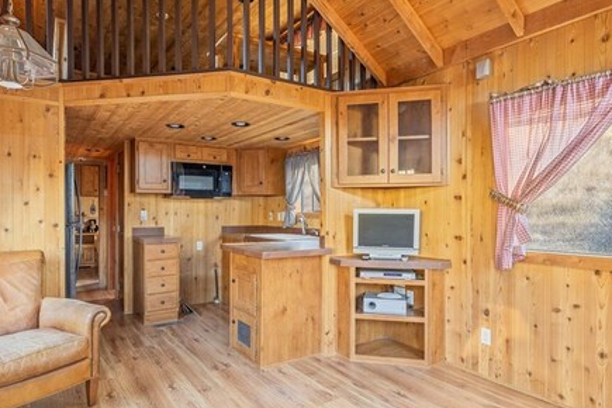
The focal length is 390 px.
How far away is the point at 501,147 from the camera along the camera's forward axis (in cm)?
287

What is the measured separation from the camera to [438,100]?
326cm

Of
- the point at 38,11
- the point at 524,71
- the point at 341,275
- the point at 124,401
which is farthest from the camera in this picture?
the point at 38,11

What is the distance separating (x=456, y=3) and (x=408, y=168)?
47.9 inches

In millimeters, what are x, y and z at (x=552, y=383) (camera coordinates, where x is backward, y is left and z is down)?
(-2627, -1624, 1196)

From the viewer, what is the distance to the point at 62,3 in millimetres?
4310

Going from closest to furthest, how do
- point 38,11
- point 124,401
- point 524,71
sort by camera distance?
point 124,401, point 524,71, point 38,11

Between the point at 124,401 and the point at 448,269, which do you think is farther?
the point at 448,269

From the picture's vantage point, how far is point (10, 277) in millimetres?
2509

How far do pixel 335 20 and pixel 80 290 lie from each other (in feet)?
17.2

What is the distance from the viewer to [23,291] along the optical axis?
2526 mm

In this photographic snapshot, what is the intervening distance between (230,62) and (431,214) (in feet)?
6.74

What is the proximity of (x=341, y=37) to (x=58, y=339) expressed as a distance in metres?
3.16

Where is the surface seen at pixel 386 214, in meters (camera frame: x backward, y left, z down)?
(-3.36, -0.67, 0.10)

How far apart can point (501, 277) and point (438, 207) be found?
0.74 meters

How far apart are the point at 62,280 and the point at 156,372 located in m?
1.05

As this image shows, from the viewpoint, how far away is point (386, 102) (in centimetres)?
337

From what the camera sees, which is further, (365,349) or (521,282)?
(365,349)

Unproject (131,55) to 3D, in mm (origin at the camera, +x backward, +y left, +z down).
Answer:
(-3121, 1405, -1181)

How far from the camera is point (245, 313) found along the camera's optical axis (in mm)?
3280

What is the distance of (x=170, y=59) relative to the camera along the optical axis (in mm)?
5443

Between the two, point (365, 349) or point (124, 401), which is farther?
point (365, 349)

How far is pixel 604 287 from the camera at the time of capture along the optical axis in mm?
2456
